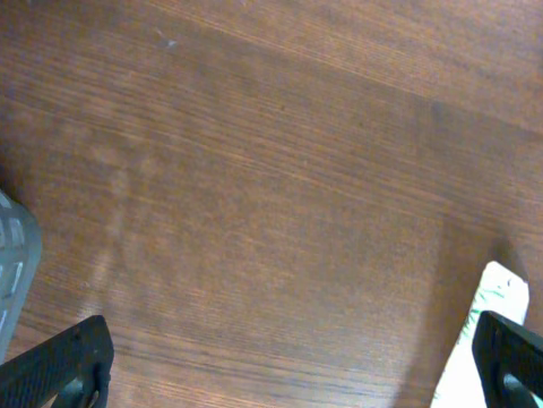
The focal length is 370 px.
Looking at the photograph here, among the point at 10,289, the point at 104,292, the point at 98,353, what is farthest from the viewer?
the point at 104,292

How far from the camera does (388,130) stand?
12.26 inches

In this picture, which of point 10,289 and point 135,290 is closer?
point 10,289

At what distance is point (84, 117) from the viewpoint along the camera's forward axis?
29.9 centimetres

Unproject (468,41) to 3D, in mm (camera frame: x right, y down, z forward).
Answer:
(180, -148, 322)

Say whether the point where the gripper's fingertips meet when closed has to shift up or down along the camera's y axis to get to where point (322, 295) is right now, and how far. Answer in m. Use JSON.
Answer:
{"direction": "down", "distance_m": 0.041}

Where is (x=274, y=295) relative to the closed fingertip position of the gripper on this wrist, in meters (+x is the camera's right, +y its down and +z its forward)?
(-0.003, 0.039, 0.202)

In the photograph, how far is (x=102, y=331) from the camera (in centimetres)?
9.5

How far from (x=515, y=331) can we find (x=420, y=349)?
25.1 centimetres

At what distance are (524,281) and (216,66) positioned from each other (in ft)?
1.067

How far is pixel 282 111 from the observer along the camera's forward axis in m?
0.308

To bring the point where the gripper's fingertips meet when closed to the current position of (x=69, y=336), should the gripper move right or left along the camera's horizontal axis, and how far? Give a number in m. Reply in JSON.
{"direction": "left", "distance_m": 0.049}

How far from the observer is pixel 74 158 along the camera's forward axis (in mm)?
296

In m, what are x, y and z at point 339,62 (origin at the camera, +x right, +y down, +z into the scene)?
(0.059, -0.122, 0.314)

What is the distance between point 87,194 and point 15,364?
0.247 meters

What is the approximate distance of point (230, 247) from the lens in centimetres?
29.8

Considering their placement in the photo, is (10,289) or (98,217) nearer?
(10,289)

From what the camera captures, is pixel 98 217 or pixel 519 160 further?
pixel 519 160

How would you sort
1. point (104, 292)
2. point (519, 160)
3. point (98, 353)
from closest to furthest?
point (98, 353) → point (104, 292) → point (519, 160)

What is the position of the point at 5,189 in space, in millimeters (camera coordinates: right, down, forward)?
(-203, -11, 291)

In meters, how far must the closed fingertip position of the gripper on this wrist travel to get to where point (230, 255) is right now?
0.206

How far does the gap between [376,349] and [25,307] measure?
27.5 centimetres

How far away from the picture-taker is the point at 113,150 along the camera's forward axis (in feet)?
0.978

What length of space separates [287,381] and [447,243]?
176 millimetres

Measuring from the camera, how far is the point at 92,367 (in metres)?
0.089

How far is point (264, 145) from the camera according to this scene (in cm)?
30.5

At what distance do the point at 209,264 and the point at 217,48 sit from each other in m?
0.178
